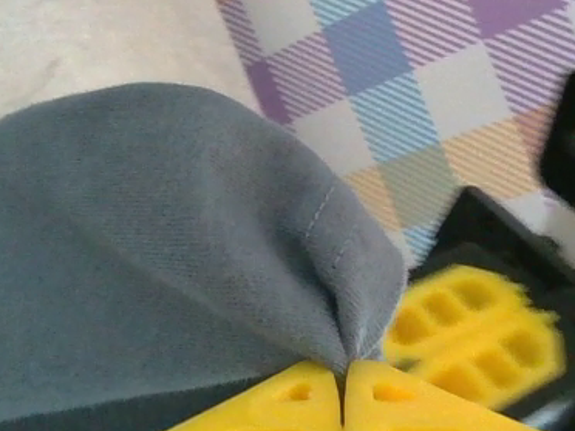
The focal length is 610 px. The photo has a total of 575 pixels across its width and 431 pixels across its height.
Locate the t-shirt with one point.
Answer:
(84, 241)

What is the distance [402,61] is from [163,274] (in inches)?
24.00

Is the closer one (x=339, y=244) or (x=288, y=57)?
(x=339, y=244)

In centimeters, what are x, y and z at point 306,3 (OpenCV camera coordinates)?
(2.3, -25.3, 70.8)

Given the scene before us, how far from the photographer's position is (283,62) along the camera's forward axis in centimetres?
75.0

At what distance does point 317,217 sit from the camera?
10.8cm

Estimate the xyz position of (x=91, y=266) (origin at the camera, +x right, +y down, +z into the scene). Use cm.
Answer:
(-3.9, 1.0, 12.7)

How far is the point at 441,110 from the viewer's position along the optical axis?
2.192 ft

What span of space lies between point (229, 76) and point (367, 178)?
0.208 meters

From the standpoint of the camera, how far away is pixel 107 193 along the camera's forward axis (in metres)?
0.119

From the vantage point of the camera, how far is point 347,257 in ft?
0.340

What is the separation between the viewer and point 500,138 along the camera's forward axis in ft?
2.116

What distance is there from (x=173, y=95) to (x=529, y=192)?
0.603 meters

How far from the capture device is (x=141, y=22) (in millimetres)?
584

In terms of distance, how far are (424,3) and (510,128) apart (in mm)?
166

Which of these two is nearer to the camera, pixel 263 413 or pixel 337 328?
pixel 263 413

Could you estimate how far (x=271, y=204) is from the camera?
0.112 metres

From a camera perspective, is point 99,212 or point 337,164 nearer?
point 99,212
